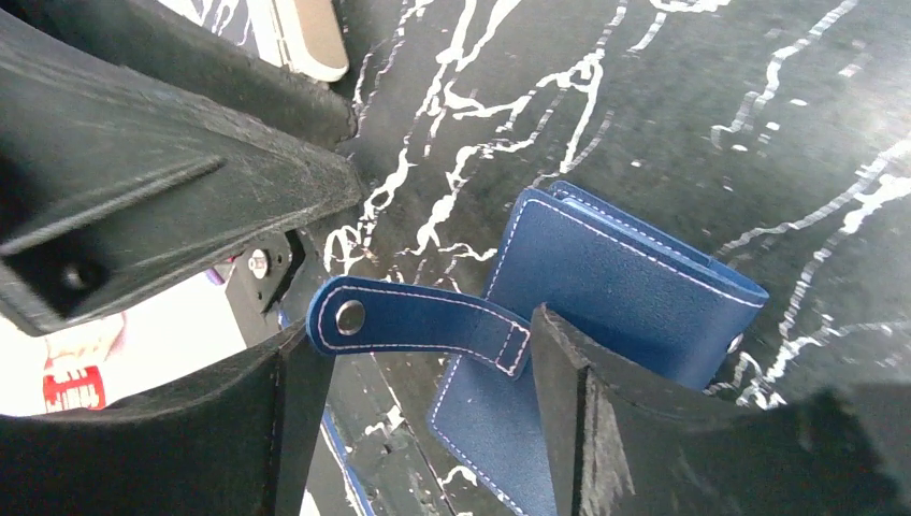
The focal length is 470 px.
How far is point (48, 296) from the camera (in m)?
0.11
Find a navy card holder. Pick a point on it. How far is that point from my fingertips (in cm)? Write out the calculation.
Where the fingertips would meet: at (431, 318), depth ≈ 14.9 cm
Navy card holder: at (659, 301), depth ≈ 12.8 cm
Ahead = object depth - fingertip depth = 12.8 - 14.9 = -2.1 cm
Right of the fingertips ≈ 6.4 cm
Down from the fingertips ≈ -0.7 cm
Total distance = √(ahead² + right² + down²) = √((-2.1)² + 6.4² + (-0.7)²) = 6.8 cm
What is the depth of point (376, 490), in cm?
25.7
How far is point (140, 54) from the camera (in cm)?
13.9
